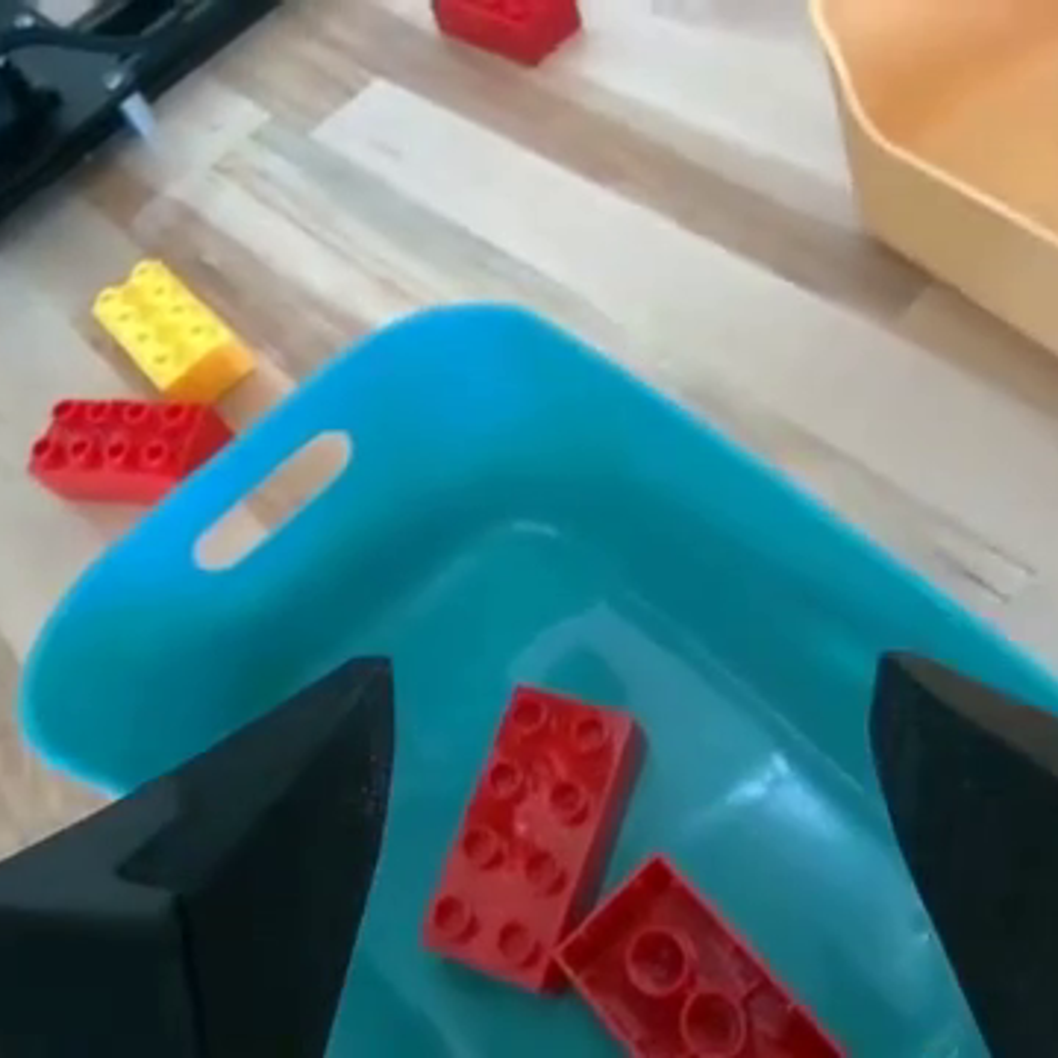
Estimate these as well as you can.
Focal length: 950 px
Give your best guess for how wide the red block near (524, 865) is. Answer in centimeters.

3.4

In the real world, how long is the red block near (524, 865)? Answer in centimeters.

6.2

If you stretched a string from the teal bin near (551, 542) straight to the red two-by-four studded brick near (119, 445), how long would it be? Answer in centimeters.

15.7

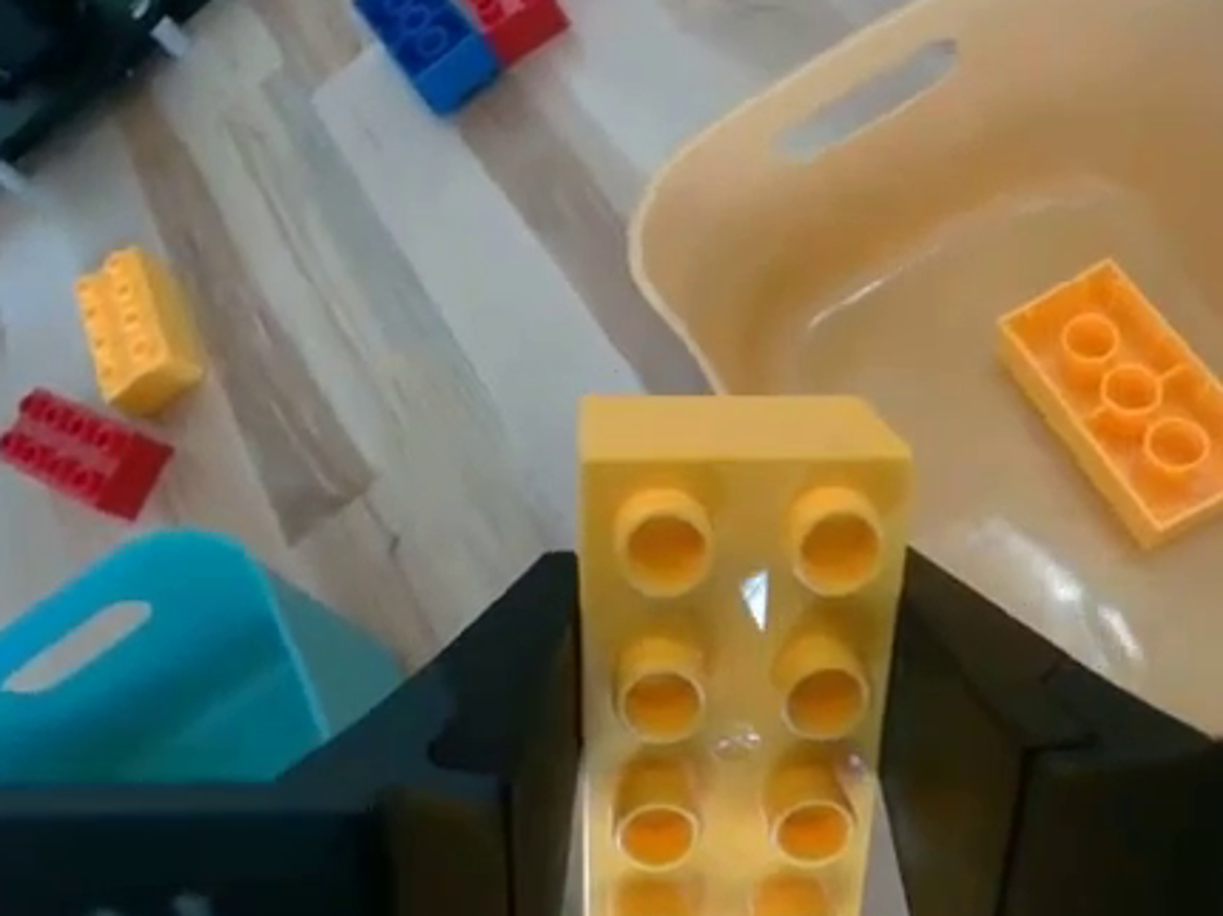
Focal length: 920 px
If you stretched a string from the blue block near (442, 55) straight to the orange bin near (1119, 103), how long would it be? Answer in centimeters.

23.3

